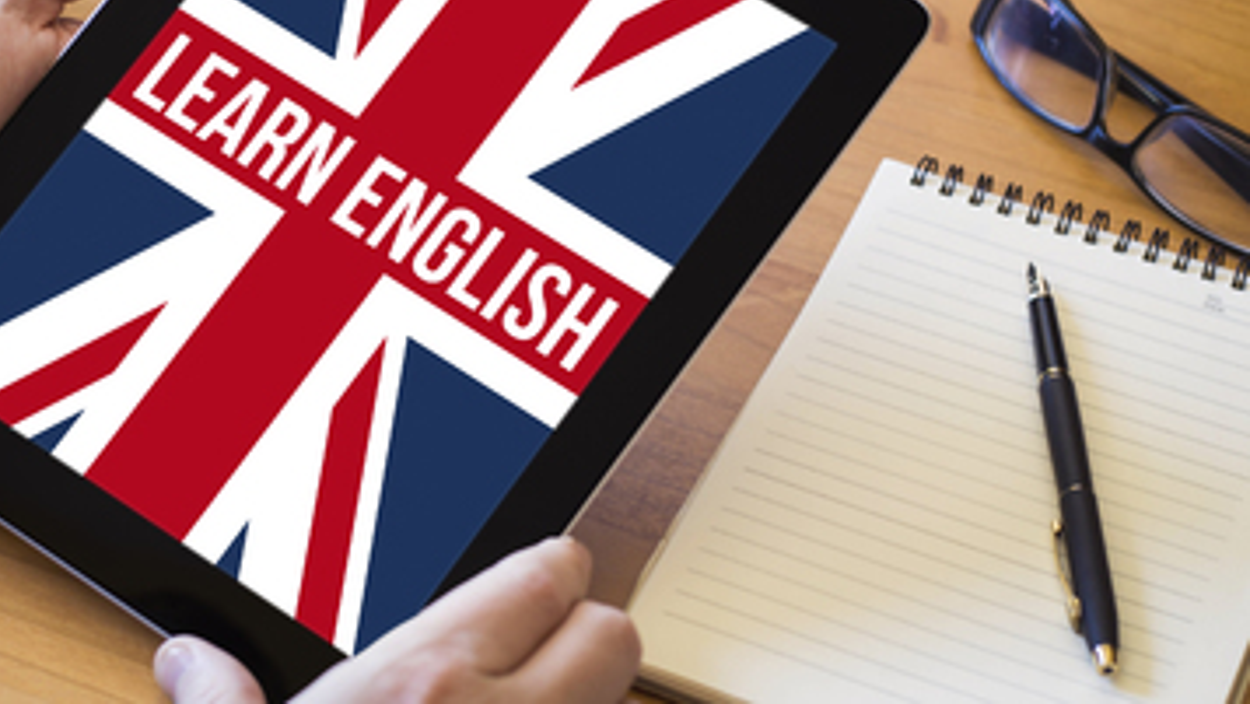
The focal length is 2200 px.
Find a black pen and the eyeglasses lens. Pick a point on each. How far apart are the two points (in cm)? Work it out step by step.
Black pen: pixel (1073, 488), depth ≈ 58.2 cm
Eyeglasses lens: pixel (1045, 54), depth ≈ 71.8 cm
Difference in the image plane ≈ 12.6 cm
Depth difference = 71.8 - 58.2 = 13.6 cm
Total distance = √(difference in the image plane² + depth difference²) = √(12.6² + 13.6²) = 18.5 cm
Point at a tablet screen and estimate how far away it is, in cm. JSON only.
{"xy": [369, 211], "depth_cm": 57.7}
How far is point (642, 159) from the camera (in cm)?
57.3
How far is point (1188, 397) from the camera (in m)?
0.61
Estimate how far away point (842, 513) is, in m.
0.59
